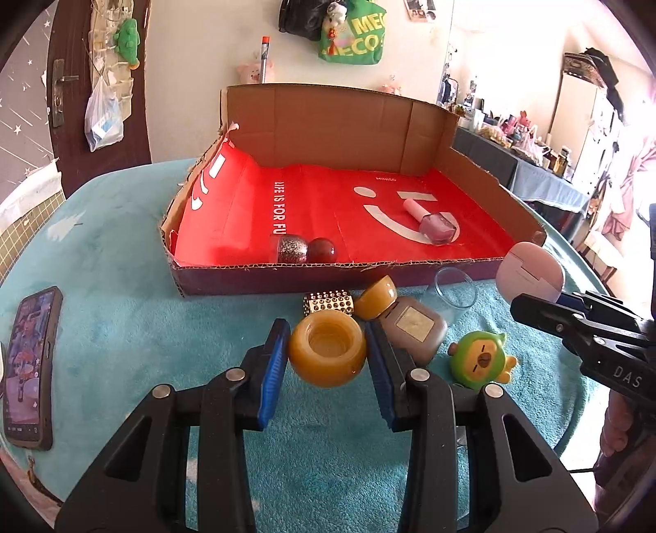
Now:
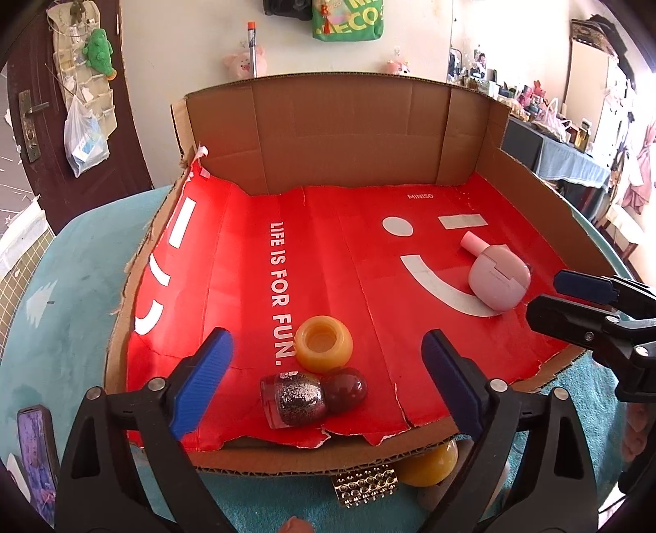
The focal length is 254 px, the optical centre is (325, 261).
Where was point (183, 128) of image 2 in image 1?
[224, 108]
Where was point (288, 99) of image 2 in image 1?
[298, 100]
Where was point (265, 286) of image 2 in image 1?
[269, 210]
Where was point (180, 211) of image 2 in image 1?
[216, 159]
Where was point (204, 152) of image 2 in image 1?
[236, 127]
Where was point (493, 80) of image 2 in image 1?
[480, 108]
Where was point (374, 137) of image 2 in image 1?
[354, 133]
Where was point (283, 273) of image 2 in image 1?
[282, 205]
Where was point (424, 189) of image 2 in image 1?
[389, 175]
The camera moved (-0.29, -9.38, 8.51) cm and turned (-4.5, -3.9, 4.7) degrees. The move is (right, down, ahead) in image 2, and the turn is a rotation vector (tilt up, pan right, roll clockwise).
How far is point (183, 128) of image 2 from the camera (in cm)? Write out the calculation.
Same point in image 1: (224, 108)
Lens distortion: too large to triangulate
Estimated depth: about 18.9 cm
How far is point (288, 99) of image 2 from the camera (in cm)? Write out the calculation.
Same point in image 1: (298, 100)
Lens distortion: too large to triangulate
Estimated depth: about 20.7 cm
